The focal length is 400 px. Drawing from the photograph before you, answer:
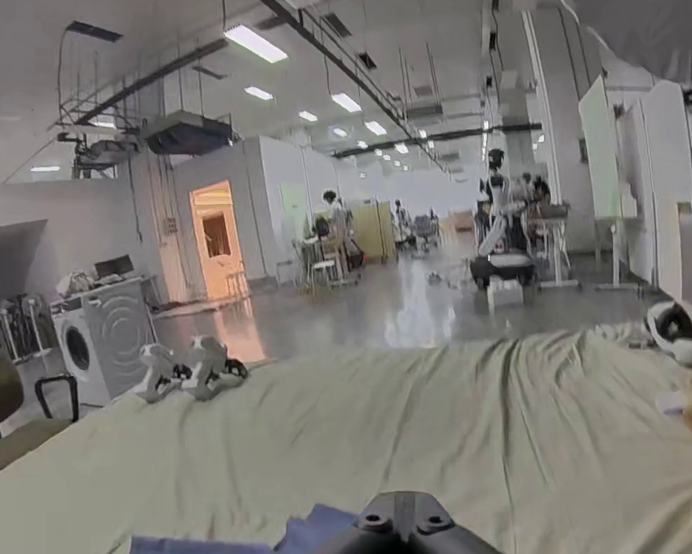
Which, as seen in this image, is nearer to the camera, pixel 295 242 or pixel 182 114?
pixel 182 114

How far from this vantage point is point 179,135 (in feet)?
22.326

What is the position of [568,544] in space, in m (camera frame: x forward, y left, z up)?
(0.357, -0.268, -0.325)

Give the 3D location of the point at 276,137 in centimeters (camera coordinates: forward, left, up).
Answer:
(807.2, 150.6, 294.0)

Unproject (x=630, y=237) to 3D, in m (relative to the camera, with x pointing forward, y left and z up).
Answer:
(3.547, -3.031, 0.526)

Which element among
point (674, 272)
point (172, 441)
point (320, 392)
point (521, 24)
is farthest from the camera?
point (521, 24)

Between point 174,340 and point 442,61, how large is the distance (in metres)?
6.960

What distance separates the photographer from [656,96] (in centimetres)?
226.3

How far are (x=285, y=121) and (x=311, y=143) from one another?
72.8 centimetres

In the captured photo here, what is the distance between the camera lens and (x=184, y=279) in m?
8.102

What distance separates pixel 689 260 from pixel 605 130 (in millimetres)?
3349

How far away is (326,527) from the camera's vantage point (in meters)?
0.497

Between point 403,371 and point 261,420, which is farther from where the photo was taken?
point 403,371

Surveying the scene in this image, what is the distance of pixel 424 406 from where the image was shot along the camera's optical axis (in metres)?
0.828

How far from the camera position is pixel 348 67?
6890 millimetres

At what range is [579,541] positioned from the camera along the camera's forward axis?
1.170 ft

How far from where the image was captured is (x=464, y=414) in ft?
2.476

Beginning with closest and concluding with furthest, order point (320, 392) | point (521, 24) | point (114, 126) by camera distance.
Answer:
point (320, 392) → point (521, 24) → point (114, 126)

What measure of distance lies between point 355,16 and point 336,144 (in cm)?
260.2

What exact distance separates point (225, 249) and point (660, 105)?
7.582 metres

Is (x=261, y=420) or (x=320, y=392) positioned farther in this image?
(x=320, y=392)

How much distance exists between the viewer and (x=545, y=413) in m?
0.680

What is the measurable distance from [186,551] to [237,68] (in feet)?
27.749
